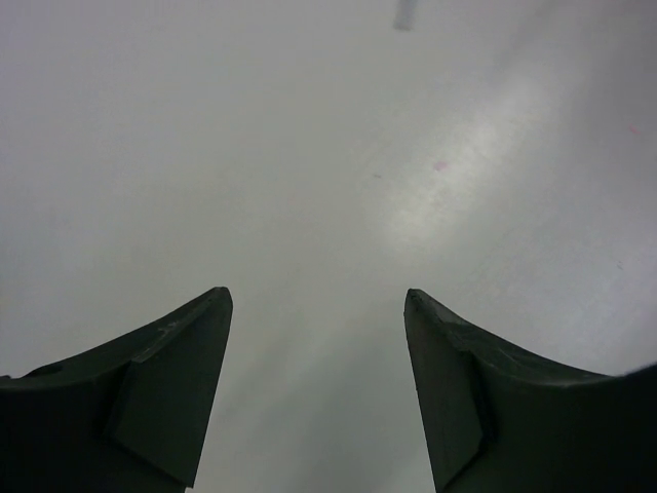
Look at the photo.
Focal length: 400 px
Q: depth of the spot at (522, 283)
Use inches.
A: 10.8 in
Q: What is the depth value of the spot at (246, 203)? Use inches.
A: 12.3 in
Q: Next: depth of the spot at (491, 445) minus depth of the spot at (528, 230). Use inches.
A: -8.1 in
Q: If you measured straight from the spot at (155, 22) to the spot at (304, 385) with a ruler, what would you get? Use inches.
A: 12.8 in
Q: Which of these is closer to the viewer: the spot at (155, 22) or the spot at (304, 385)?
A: The spot at (304, 385)
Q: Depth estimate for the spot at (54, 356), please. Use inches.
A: 12.9 in
